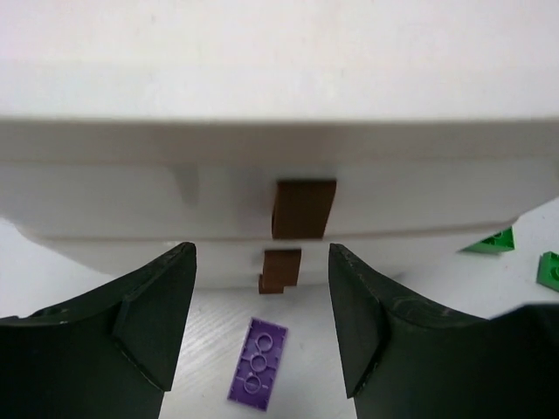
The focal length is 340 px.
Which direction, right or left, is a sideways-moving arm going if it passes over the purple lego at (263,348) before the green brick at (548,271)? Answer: Right.
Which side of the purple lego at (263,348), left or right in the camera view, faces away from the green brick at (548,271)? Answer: Left.
